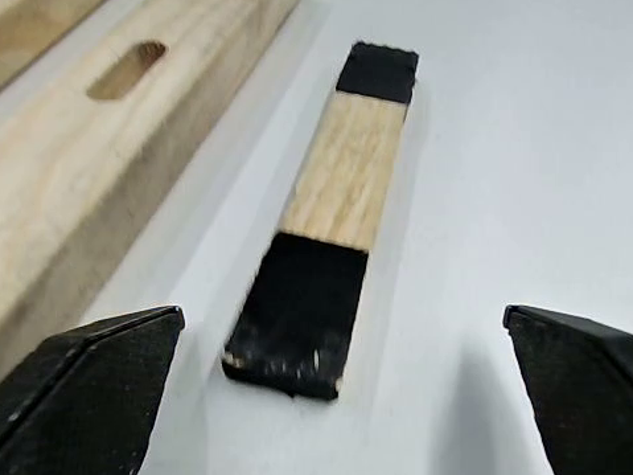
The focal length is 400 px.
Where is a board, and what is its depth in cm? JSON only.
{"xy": [36, 216], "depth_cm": 9.4}
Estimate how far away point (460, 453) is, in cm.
9.9
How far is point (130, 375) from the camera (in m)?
0.077
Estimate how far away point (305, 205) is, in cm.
12.1
